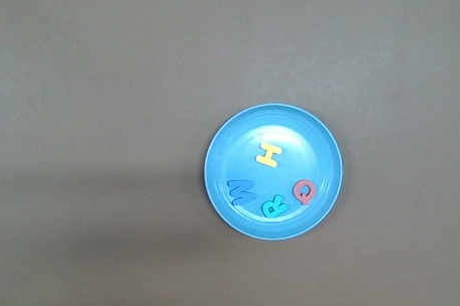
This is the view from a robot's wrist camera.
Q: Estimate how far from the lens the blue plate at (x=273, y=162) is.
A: 0.573m
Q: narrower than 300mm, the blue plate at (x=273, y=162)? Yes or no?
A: yes
